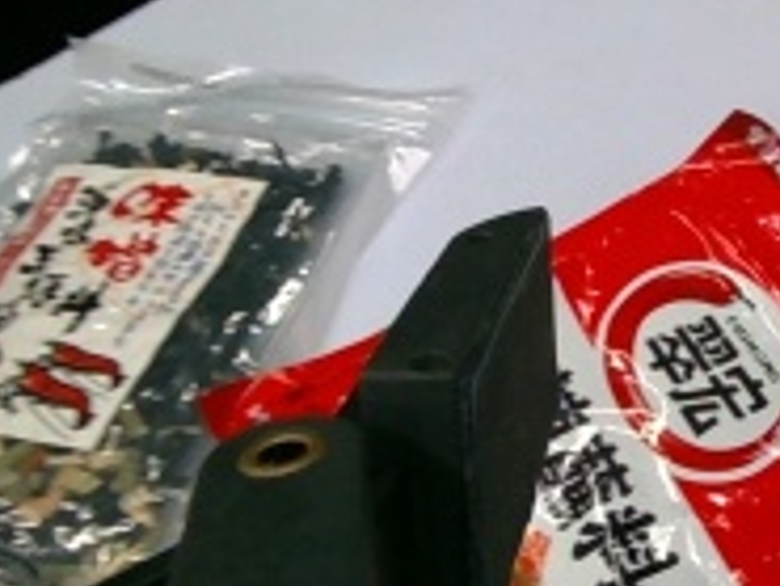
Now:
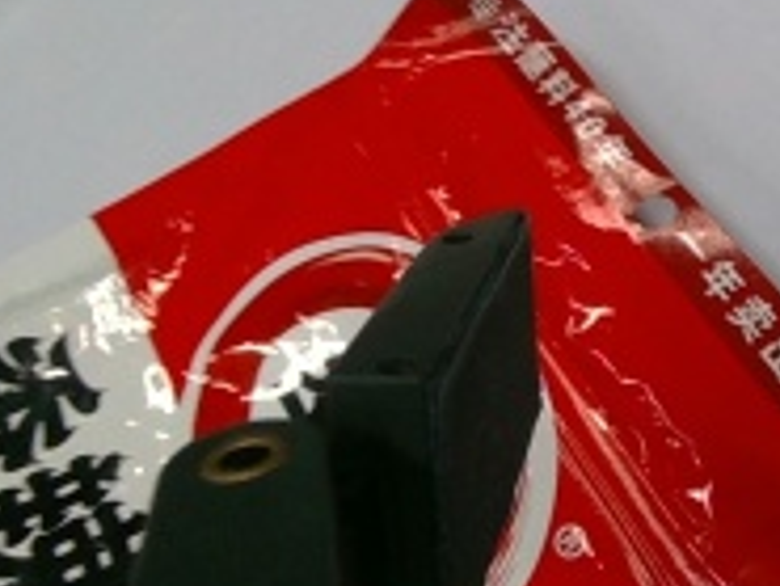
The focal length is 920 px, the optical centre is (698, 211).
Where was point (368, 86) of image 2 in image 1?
[684, 180]
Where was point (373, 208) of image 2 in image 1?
[690, 248]
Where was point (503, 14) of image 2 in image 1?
[767, 141]
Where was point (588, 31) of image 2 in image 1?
out of view
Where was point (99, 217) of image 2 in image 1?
hidden
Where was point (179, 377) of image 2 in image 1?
[591, 335]
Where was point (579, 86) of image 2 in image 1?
out of view
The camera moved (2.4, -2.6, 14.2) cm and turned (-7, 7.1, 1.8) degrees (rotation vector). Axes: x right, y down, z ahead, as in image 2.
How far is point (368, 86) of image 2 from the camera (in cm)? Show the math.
Match in image 1: (684, 180)
Lens distortion: small
Corrected for the turn = (684, 180) rotated by (7, -7.1, -1.8) degrees = (565, 68)
Shift in x = 565 − 368 = 197 px
Pixels from centre = 565 − 698 = -133 px
Depth = (focal length × move right − pixels from centre × move ahead) / shift = (920 × 2.4 − (-133) × 14.2) / 197 = (2208 − (-1888.6)) / 197 = 4096.6 / 197 = 20.8 cm
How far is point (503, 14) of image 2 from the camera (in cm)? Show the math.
Match in image 1: (767, 141)
Lens distortion: small
Corrected for the turn = (767, 141) rotated by (7, -7.1, -1.8) degrees = (649, 26)
Shift in x = 649 − 503 = 146 px
Pixels from centre = 649 − 698 = -49 px
Depth = (focal length × move right − pixels from centre × move ahead) / shift = (920 × 2.4 − (-49) × 14.2) / 146 = (2208 − (-695.8)) / 146 = 2903.8 / 146 = 19.9 cm
